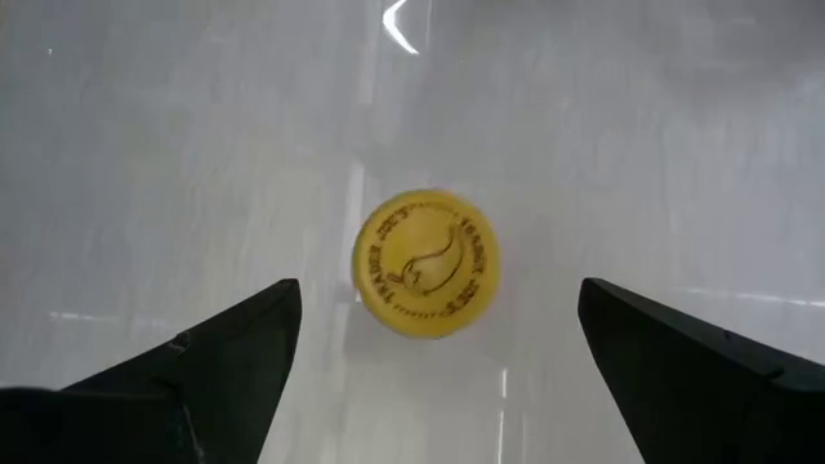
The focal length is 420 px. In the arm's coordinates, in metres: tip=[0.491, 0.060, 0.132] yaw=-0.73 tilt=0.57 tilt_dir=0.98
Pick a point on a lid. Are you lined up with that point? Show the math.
Lid: at (424, 263)
Spot straight below the gripper: (450, 303)
Offset right in the picture ≈ -0.009 m
Offset up in the picture ≈ 0.013 m
Picture right, in the arm's axes = (cos(yaw), sin(yaw)) = (cos(-0.73), sin(-0.73)) = (0.745, -0.667)
Picture up, in the arm's axes = (-sin(yaw), cos(yaw)) = (0.667, 0.745)
Move = offset right · picture right + offset up · picture up = -0.009 · (0.745, -0.667) + 0.013 · (0.667, 0.745) = (0.002, 0.016) m
New position = tip + move = (0.491, 0.060) + (0.002, 0.016) = (0.493, 0.076) m
Length of the move = √(0.002² + 0.016²) = 0.016 m
Lined up (within 0.02 m)? 0.016 < 0.02, so yes
